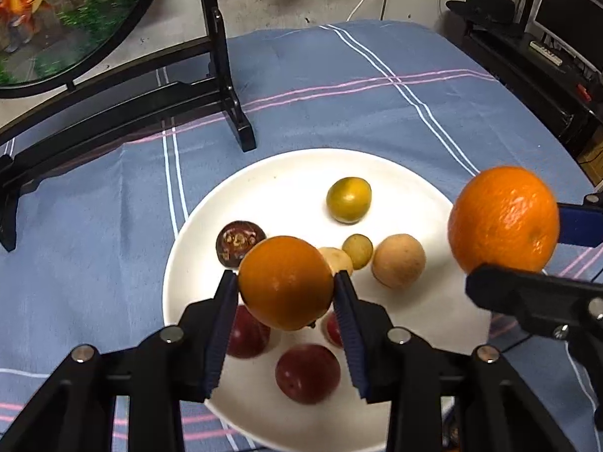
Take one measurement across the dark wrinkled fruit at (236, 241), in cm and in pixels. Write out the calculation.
Physical span ≈ 4.0 cm
Opposite edges: (219, 260), (253, 223)
Apparent span = √((253 - 219)² + (260 - 223)²) = 50 px
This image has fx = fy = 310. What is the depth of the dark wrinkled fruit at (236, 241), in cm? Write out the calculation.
Distance = focal length · physical span / apparent span = 310 · 4.0 / 50 = 24.8 cm
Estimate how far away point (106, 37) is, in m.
0.23
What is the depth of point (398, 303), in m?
0.22
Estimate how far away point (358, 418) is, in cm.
16.6
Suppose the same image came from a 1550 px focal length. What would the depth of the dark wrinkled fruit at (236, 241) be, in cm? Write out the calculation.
Distance = focal length · physical span / apparent span = 1550 · 4.0 / 50 = 124.0 cm
